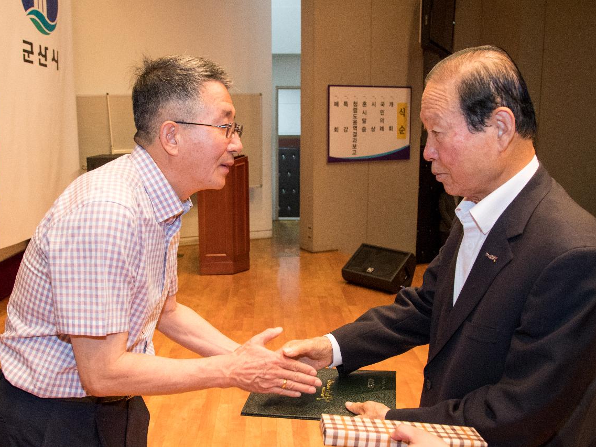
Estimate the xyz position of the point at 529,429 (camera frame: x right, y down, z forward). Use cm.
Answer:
(48, 43, 121)

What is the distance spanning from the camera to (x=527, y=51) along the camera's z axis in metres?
6.88

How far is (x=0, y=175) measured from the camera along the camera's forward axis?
4.20 meters

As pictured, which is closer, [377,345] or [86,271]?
[86,271]

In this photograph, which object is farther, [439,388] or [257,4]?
[257,4]

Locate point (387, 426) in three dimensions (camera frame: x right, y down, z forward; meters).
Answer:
(0.18, 0.41, 1.17)

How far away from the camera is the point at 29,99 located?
4598mm

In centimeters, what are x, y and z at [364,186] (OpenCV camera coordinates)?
(83, -46, 731)

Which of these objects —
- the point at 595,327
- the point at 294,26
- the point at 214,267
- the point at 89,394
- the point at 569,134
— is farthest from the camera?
the point at 294,26

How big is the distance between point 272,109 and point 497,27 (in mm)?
3497

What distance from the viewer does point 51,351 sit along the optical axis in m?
1.39

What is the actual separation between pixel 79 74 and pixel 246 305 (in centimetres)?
357

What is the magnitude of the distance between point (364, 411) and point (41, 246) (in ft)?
2.83

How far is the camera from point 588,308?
1.13 metres

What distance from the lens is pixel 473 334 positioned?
1322 millimetres

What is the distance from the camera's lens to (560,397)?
1.17 metres

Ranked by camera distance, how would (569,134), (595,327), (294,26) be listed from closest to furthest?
(595,327) < (569,134) < (294,26)

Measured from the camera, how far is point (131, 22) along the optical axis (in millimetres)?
6744

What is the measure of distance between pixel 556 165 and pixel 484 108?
257 inches

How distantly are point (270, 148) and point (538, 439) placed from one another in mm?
6829

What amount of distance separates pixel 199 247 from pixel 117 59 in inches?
99.6

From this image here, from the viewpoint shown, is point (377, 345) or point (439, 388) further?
point (377, 345)

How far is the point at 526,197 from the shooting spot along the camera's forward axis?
4.39 feet
